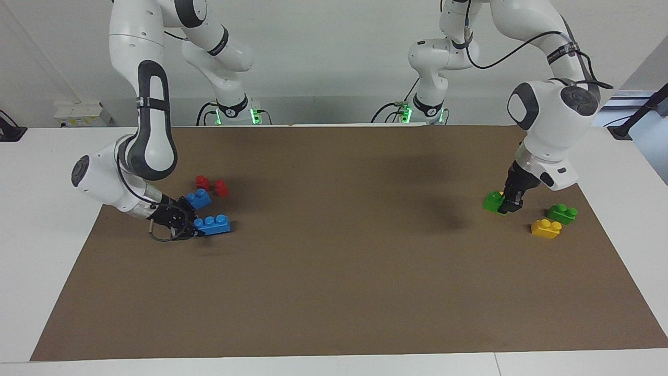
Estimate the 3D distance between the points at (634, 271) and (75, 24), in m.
2.371
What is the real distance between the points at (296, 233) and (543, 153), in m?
0.663
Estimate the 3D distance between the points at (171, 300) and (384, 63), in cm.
151.0
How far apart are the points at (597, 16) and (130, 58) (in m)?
2.042
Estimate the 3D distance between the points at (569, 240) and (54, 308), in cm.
146.0
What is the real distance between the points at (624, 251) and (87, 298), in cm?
153.7
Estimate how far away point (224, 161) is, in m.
1.136
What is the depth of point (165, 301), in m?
0.851
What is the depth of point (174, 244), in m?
0.943
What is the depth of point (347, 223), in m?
0.997
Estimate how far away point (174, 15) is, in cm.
78.1
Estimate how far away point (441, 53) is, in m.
1.112
